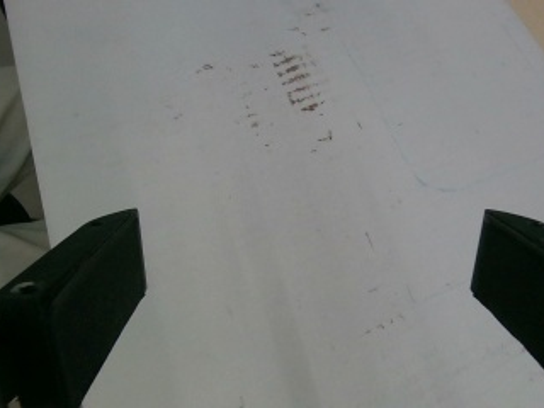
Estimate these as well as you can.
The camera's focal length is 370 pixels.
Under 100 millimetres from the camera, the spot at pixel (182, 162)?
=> No
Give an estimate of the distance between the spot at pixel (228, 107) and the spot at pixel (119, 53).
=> Best guess: 116 millimetres.
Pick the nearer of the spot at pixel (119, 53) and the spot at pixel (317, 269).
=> The spot at pixel (317, 269) is nearer the lens.
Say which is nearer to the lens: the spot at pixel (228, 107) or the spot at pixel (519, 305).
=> The spot at pixel (519, 305) is nearer.
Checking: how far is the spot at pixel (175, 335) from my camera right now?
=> Roughly 267 millimetres.
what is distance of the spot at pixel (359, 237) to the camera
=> About 301 millimetres from the camera.
